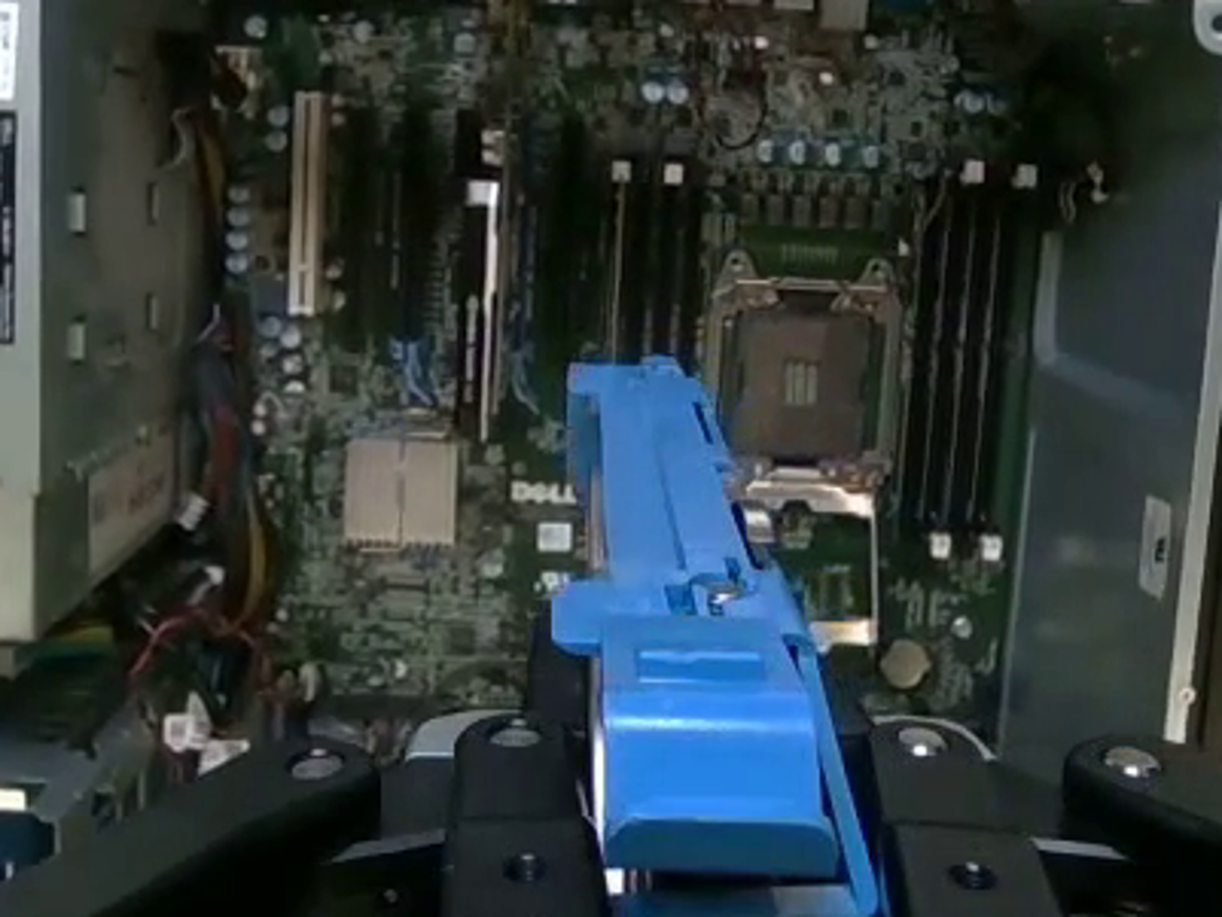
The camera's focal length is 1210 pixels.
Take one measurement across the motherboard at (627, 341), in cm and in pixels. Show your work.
Real size ≈ 31.1 cm
Endpoints: (249, 336), (1026, 348)
Size in pixels = √((1026 - 249)² + (348 - 336)²) = 777 px
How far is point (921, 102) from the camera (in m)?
0.473
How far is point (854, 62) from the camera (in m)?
0.470
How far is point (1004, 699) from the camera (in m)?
0.496
